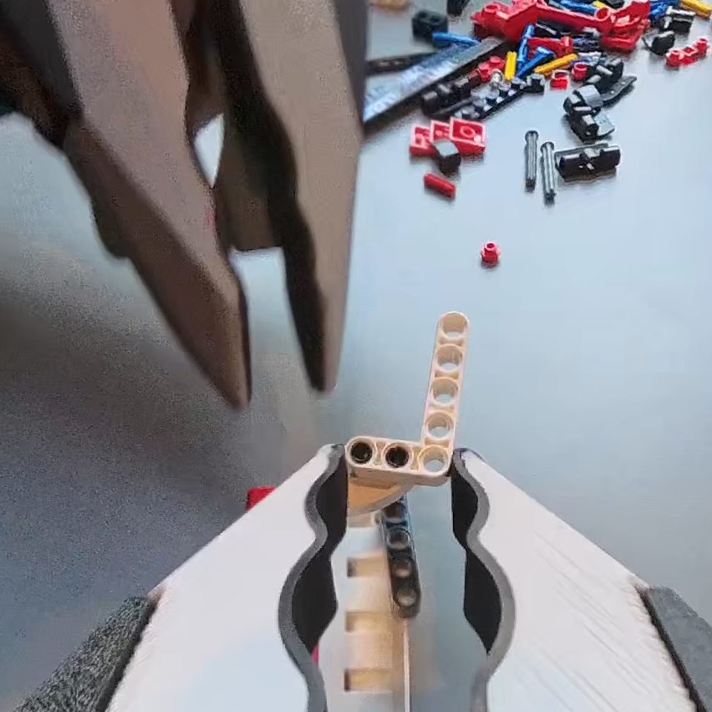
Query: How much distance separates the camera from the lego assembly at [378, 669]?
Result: As far as I can tell, the lego assembly at [378, 669] is 16 centimetres from the camera.
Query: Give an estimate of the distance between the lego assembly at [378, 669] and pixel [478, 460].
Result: The Euclidean distance from the lego assembly at [378, 669] to pixel [478, 460] measures 7 centimetres.
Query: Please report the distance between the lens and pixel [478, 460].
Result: The estimated depth of pixel [478, 460] from the camera is 13 centimetres.
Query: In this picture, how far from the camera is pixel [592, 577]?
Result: The distance between the lens and pixel [592, 577] is 9 centimetres.
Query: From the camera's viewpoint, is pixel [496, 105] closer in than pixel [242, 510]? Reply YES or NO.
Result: NO
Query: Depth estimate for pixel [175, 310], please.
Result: In camera coordinates, pixel [175, 310] has a depth of 16 centimetres.
